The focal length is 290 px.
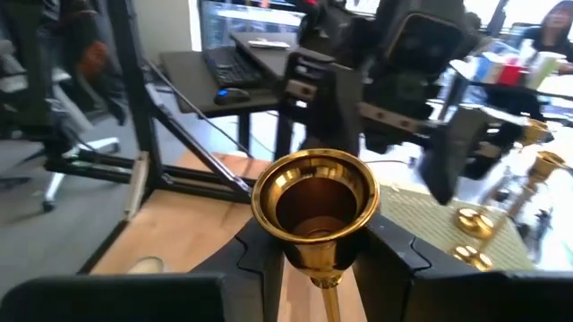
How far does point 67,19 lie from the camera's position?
1.42m

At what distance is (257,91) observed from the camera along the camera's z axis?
1069 millimetres

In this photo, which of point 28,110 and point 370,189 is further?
point 28,110

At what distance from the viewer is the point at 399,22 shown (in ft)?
0.68

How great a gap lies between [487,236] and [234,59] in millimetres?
1153

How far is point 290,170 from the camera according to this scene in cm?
8.9

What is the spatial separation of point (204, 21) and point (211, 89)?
291.3cm

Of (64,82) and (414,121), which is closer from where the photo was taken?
(414,121)

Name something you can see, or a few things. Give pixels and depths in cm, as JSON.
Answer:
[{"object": "candlestick", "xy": [312, 210], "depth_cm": 9.5}]

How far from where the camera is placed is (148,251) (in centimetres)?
56.1

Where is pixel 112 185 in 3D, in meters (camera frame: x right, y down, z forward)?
(-1.184, 0.160, 1.897)

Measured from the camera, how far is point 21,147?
2.12m

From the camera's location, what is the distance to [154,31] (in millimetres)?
3347

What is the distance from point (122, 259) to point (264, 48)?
1030mm

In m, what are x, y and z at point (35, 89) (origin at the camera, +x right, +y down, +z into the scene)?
(-0.539, -0.150, 0.603)

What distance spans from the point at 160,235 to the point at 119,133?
6.768ft

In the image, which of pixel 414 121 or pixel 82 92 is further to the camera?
pixel 82 92

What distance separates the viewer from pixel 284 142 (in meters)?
1.20
